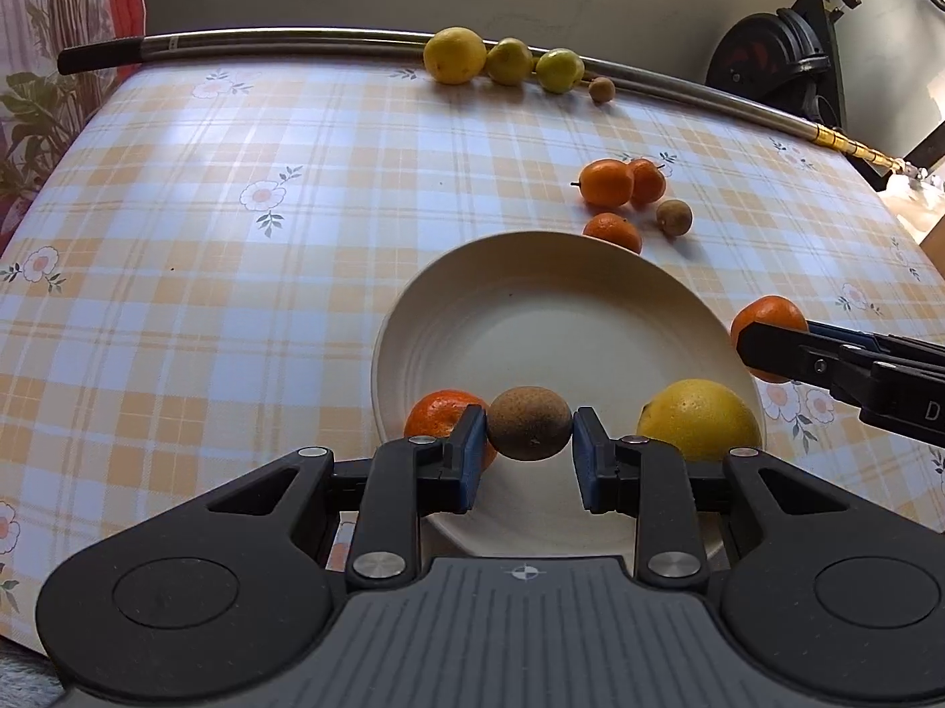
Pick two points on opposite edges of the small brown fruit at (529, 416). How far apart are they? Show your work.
Physical size ≈ 2.2 cm
Edges: (529, 386), (529, 460)
Size in pixels = 460 - 386 = 74 px
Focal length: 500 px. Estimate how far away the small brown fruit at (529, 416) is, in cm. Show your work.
Depth = focal length * physical size / size in pixels = 500 * 2.2 / 74 = 14.9 cm
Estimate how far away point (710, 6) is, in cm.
136.2
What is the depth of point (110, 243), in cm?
23.1
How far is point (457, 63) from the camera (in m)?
0.408
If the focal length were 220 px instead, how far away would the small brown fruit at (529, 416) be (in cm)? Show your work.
Depth = focal length * physical size / size in pixels = 220 * 2.2 / 74 = 6.5 cm
